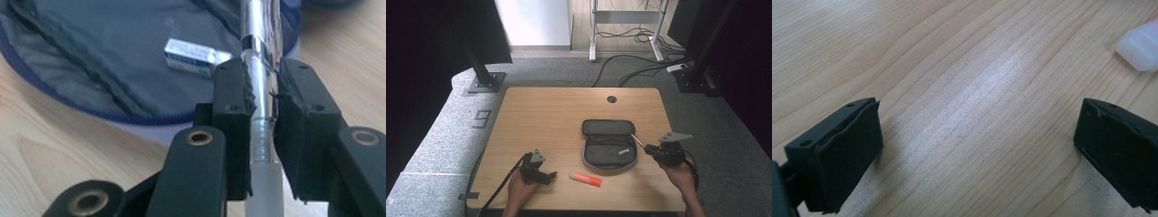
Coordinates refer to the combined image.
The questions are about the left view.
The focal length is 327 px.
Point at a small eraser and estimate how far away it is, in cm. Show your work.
Pixel: (196, 53)
Edge pixels: (193, 73), (200, 45)
Apparent size = √((200 − 193)² + (73 − 45)²) = 29 px
True size ≈ 1.9 cm
Distance = focal length × true size ÷ apparent size = 327 × 1.9 ÷ 29 = 21.4 cm
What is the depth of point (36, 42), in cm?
22.5
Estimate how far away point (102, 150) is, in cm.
20.1
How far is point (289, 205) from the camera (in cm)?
18.1
